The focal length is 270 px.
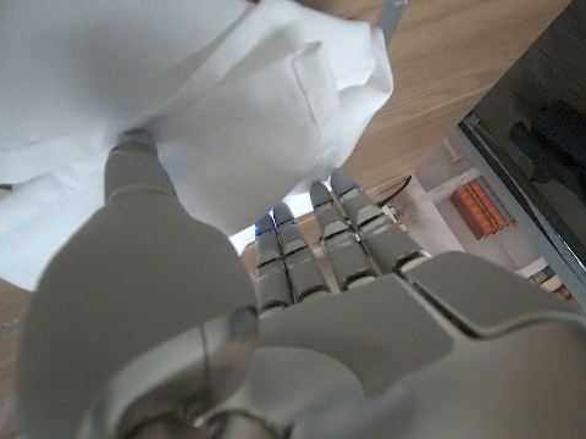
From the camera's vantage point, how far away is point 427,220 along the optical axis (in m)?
0.59

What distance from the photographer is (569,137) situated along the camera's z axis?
1.12m

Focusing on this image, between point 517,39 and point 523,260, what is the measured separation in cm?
41.8

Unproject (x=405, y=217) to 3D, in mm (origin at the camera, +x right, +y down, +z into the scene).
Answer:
(245, -3, 608)

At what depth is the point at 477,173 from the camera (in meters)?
0.59

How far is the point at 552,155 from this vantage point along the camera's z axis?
3.910ft

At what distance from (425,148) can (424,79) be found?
17.9 cm

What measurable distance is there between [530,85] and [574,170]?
0.39 metres

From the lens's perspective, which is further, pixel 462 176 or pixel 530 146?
pixel 530 146

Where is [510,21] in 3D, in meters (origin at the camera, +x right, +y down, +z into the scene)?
(0.175, -0.147, 0.233)

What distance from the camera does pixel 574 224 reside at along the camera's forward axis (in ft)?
4.37

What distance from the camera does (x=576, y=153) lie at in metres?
1.11

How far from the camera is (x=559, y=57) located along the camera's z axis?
44.06 inches

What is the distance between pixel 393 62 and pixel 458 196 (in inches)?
18.16

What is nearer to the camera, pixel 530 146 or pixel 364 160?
pixel 364 160

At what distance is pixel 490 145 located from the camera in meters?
1.51

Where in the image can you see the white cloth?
[199,110]

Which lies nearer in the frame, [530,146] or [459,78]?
[459,78]
